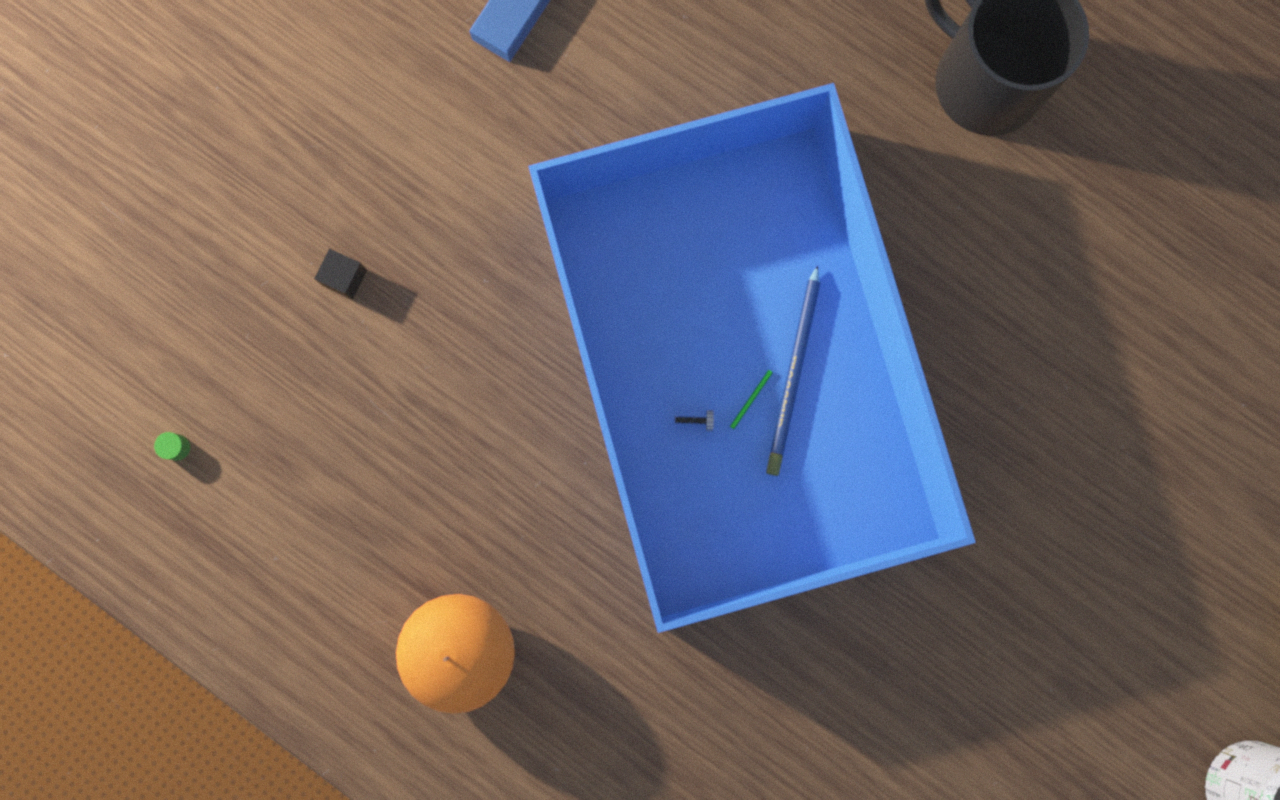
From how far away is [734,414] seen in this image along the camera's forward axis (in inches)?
33.26

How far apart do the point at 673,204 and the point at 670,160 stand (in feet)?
0.100

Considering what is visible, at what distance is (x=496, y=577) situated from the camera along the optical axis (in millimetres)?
836

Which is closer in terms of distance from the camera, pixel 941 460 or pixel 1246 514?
pixel 941 460

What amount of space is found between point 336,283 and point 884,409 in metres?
0.375

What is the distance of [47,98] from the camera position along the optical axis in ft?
2.866

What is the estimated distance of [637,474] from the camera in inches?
33.08

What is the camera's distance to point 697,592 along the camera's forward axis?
83.1 cm

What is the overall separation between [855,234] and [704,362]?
0.430 feet

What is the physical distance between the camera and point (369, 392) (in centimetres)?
85.0

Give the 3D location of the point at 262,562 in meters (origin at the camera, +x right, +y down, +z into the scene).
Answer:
(-0.251, 0.108, 0.837)

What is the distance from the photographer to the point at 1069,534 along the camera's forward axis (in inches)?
33.01

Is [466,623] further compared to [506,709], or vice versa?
[506,709]

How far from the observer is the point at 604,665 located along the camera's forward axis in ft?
2.720

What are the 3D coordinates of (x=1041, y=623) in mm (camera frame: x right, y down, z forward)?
(265, 148, 832)

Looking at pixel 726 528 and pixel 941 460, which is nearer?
pixel 941 460
